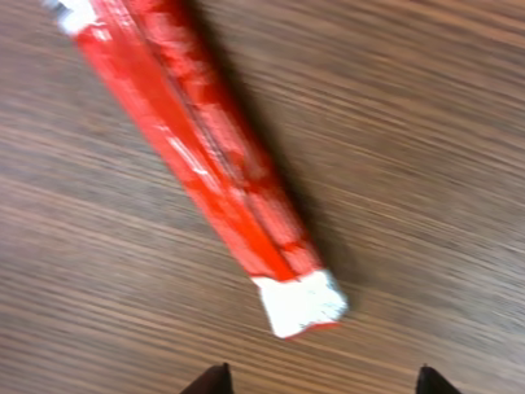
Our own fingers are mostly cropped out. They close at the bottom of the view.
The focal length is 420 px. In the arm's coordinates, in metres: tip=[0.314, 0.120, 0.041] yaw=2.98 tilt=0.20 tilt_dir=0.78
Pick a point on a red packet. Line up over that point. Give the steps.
Red packet: pixel (135, 36)
Spot straight below the gripper: (341, 251)
Error right in the picture ≈ -0.048 m
Error up in the picture ≈ 0.066 m
Picture right, in the arm's axes = (cos(yaw), sin(yaw)) = (cos(2.98), sin(2.98)) = (-0.987, 0.161)
Picture up, in the arm's axes = (-sin(yaw), cos(yaw)) = (-0.161, -0.987)
Move = error right × picture right + error up × picture up = -0.048 × (-0.987, 0.161) + 0.066 × (-0.161, -0.987) = (0.037, -0.073) m
New position = tip + move = (0.314, 0.120) + (0.037, -0.073) = (0.351, 0.047) m
Distance to move = √(0.037² + (-0.073)²) = 0.082 m
Lined up before the move (within 0.02 m)? 0.082 ≥ 0.02, so no
